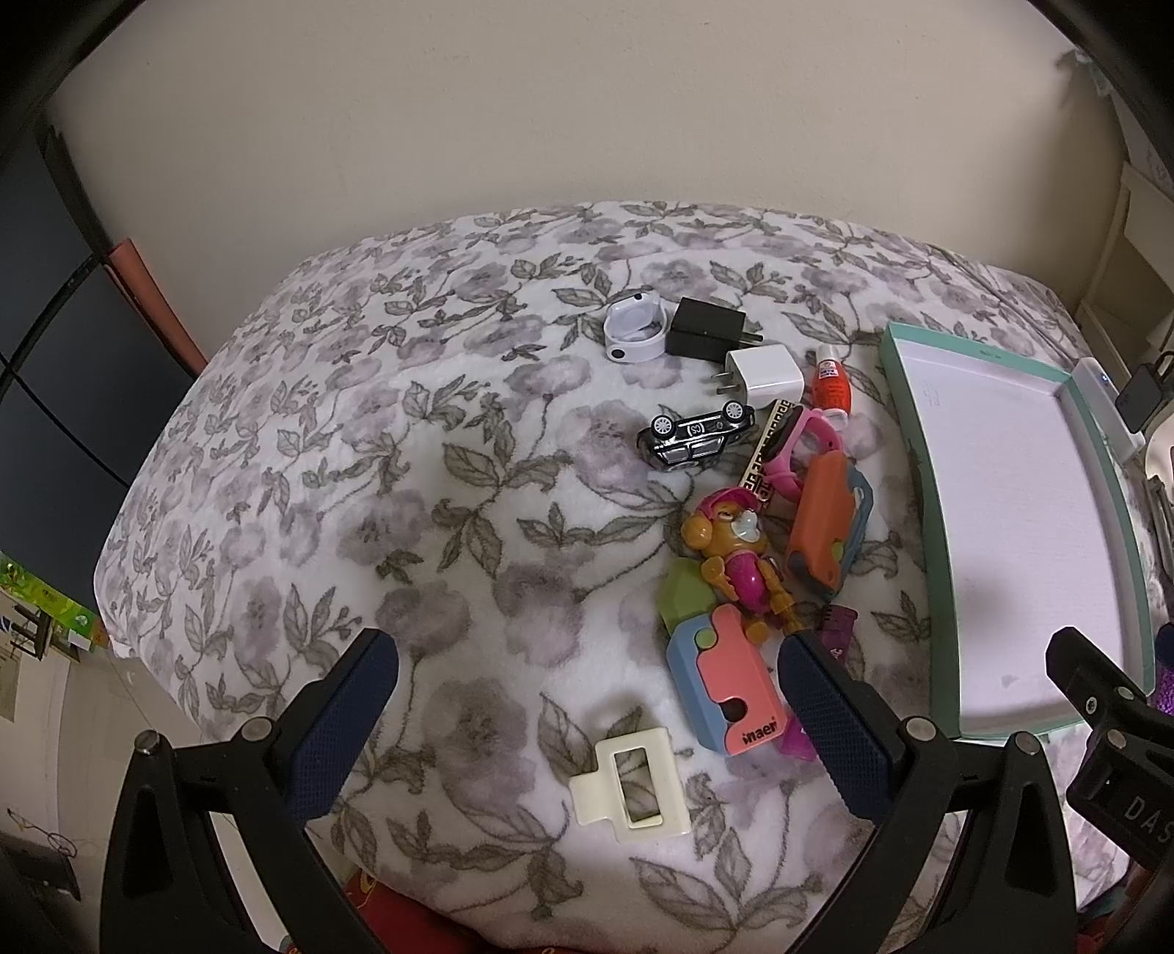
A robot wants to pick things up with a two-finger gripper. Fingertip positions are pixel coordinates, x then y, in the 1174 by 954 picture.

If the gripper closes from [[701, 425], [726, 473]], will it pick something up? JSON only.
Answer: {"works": true}

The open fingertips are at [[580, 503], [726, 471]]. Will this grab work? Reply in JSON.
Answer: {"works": false, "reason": "slips"}

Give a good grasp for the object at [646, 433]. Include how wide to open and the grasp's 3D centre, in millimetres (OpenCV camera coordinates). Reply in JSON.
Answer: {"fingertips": [[627, 459], [761, 427]], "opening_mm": 88, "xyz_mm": [68, -38, 267]}

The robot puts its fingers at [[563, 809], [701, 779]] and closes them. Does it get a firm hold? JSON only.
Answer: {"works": true}

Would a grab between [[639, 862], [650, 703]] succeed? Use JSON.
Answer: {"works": true}

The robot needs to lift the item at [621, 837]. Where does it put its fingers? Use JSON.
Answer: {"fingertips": [[558, 800], [701, 769]]}

